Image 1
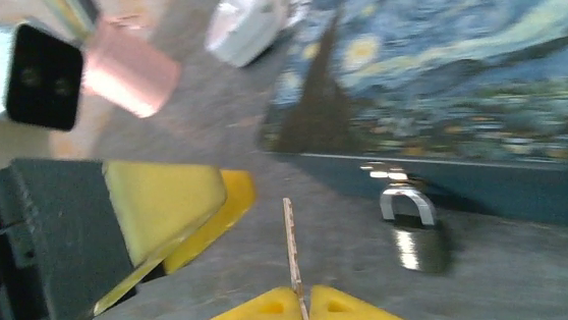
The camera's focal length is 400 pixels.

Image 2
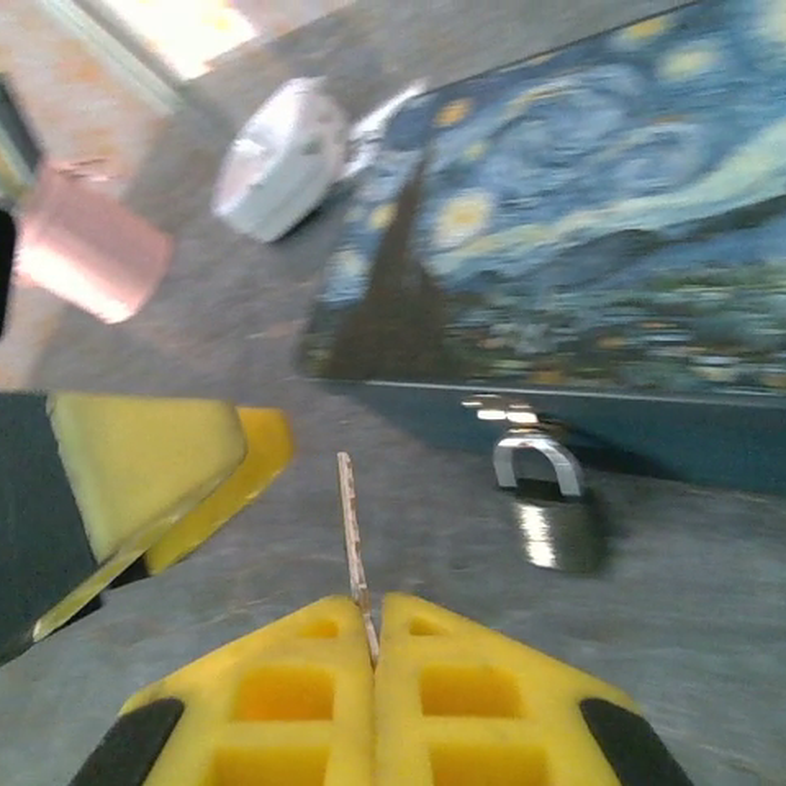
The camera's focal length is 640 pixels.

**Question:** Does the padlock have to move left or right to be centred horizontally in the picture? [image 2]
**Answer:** Left

